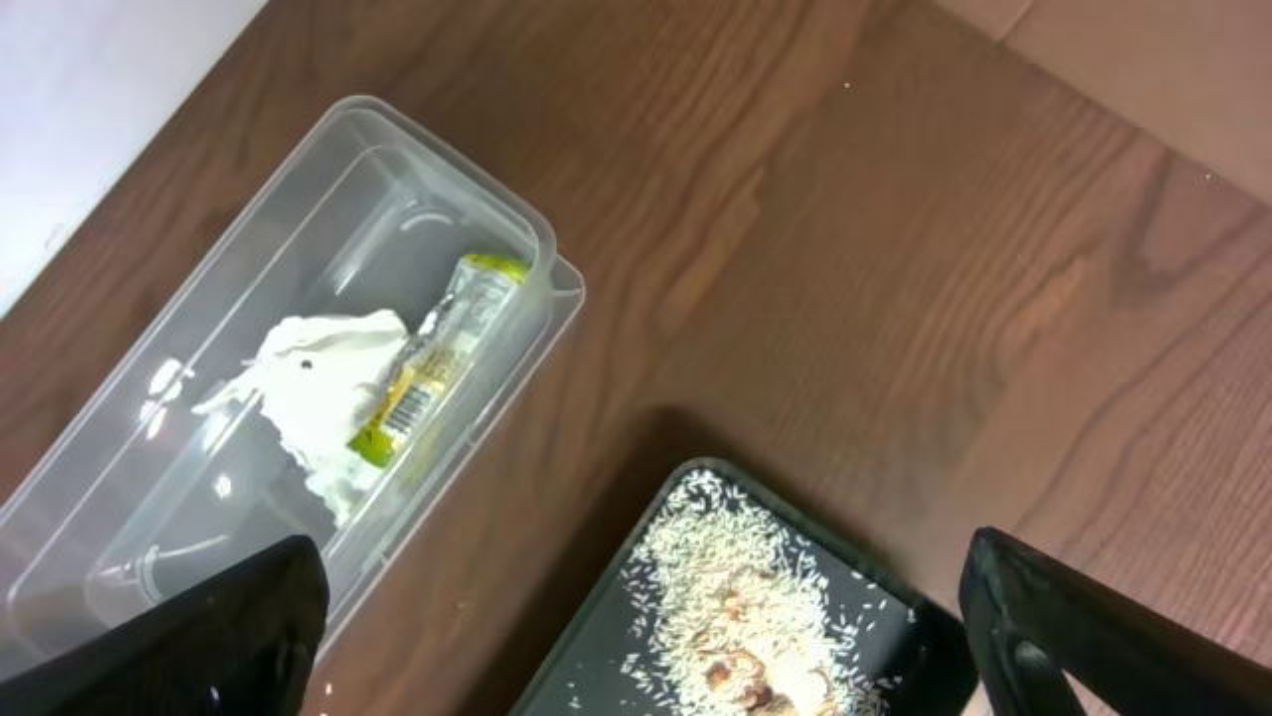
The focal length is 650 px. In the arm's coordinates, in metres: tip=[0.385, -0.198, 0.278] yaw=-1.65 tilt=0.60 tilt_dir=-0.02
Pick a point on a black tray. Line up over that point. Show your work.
Black tray: at (911, 647)
Going straight down, the gripper lands at: (652, 498)
Error right in the picture ~ 0.147 m
Error up in the picture ~ -0.082 m
Picture right, in the arm's axes = (cos(yaw), sin(yaw)) = (cos(-1.65), sin(-1.65)) = (-0.079, -0.997)
Picture up, in the arm's axes = (-sin(yaw), cos(yaw)) = (0.997, -0.079)
Move = error right * picture right + error up * picture up = 0.147 * (-0.079, -0.997) + (-0.082) * (0.997, -0.079) = (-0.093, -0.140) m
New position = tip + move = (0.385, -0.198) + (-0.093, -0.140) = (0.292, -0.338) m
Length of the move = sqrt((-0.093)**2 + (-0.140)**2) = 0.168 m
Lined up before the move (within 0.02 m)? 0.168 >= 0.02, so no
